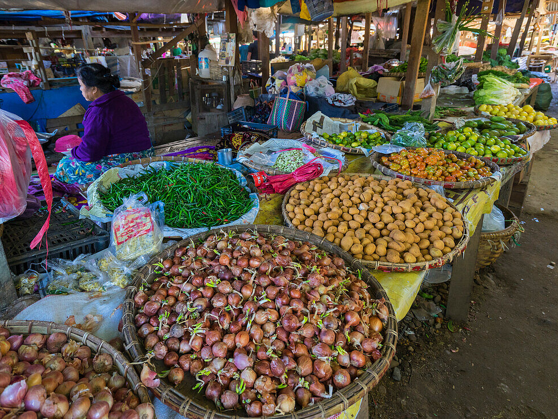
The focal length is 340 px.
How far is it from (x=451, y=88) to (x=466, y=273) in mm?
6501

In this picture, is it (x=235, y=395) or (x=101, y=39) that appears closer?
(x=235, y=395)

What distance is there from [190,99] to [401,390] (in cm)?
793

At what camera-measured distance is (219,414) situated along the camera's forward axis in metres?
1.19

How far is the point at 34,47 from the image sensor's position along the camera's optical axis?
6594 mm

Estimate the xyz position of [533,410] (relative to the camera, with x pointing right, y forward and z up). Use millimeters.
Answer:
(1842, 2500, -1457)

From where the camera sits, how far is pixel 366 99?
7253mm

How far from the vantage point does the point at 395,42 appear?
1502 cm

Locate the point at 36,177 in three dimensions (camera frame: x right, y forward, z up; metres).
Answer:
(-2.65, 3.73, 0.35)

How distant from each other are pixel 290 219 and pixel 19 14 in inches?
367

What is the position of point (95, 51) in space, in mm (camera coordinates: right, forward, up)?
(-4590, 8529, 3948)

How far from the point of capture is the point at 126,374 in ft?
4.21

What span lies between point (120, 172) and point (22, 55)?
37.1 feet

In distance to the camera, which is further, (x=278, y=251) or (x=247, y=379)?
(x=278, y=251)

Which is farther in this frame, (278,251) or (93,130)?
(93,130)

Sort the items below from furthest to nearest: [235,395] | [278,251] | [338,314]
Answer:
1. [278,251]
2. [338,314]
3. [235,395]

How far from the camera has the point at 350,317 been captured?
1504 mm

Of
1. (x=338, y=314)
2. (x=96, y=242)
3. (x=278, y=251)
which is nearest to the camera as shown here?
(x=338, y=314)

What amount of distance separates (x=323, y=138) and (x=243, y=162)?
1.33 meters

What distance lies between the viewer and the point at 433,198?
258 cm

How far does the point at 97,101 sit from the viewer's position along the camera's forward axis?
10.7 feet

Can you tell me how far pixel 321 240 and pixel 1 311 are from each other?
5.90 ft

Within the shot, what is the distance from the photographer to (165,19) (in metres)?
10.7
